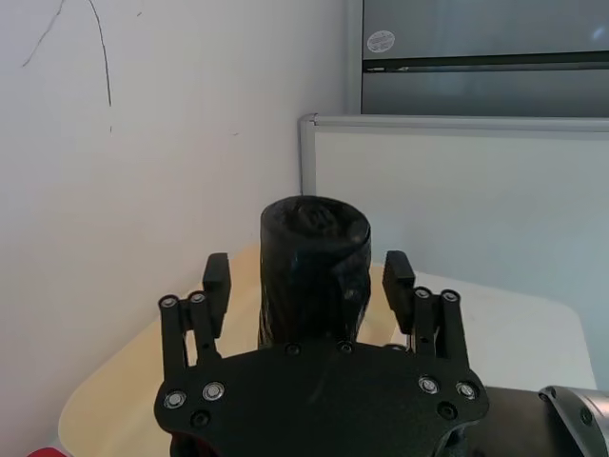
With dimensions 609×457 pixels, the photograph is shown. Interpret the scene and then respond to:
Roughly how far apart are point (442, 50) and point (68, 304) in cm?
97.4

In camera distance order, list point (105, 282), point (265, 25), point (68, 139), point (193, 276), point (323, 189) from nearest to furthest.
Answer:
point (68, 139)
point (105, 282)
point (193, 276)
point (265, 25)
point (323, 189)

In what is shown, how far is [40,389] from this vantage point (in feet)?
1.244

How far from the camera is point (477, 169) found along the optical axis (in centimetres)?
70.3

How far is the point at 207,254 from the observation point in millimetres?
594

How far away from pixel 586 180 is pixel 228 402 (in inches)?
29.38

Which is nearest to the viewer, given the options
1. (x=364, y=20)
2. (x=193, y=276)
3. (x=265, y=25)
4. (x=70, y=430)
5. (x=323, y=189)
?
(x=70, y=430)

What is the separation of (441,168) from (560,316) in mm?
332

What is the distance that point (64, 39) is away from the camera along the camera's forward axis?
345 millimetres

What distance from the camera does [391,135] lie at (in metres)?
0.746

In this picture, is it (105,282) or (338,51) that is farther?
(338,51)

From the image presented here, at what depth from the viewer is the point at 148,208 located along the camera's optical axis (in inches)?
18.51

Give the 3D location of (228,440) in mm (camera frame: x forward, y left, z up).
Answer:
(88, 18, -49)

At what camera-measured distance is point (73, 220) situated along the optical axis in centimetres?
38.2

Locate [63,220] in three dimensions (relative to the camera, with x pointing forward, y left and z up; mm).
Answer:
(373, 242, 13)

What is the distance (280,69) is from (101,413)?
0.609 m

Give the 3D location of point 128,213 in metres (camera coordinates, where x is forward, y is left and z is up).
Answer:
(0.444, 0.209, 0.023)

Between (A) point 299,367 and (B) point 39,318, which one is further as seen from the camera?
(B) point 39,318

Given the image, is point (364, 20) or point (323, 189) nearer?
point (323, 189)

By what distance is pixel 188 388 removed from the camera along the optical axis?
3.97 inches

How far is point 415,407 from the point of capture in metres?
0.095

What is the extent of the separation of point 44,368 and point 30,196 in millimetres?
177

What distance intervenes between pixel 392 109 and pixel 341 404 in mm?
1069
